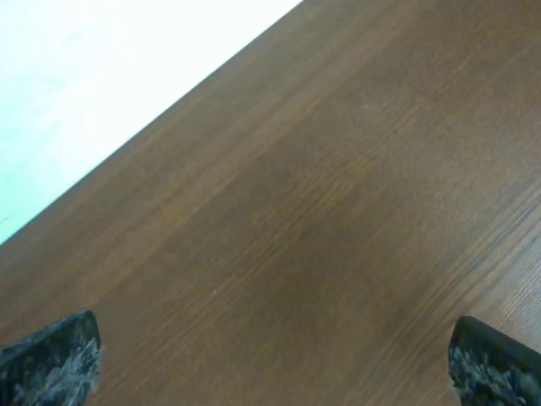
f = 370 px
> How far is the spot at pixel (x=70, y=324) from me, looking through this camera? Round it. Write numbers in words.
Eight centimetres.
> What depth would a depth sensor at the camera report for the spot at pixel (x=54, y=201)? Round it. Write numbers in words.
Forty-six centimetres.
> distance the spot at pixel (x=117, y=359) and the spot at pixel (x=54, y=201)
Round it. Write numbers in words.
Twenty-two centimetres.
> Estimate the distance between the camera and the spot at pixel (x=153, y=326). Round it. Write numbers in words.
Thirty-seven centimetres.
